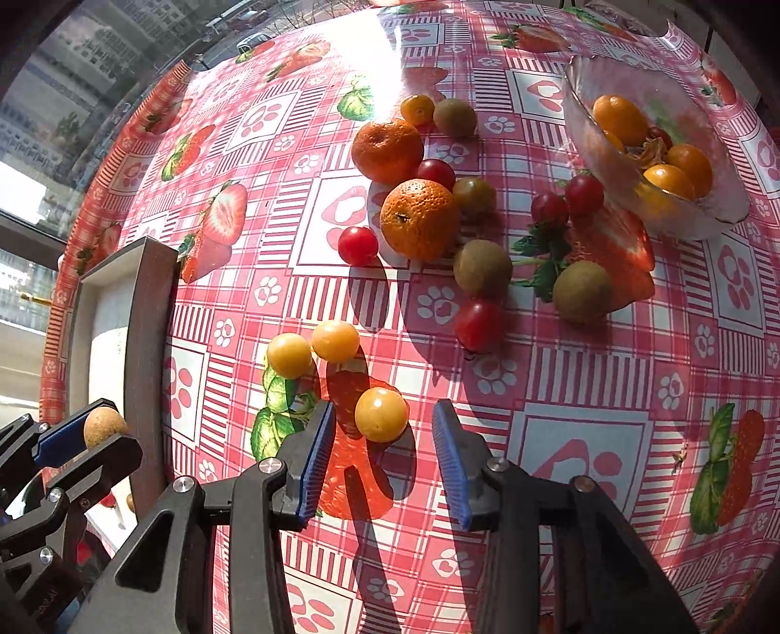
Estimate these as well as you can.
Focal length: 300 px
estimated width of the yellow tomato seen at (x=380, y=410): 2 centimeters
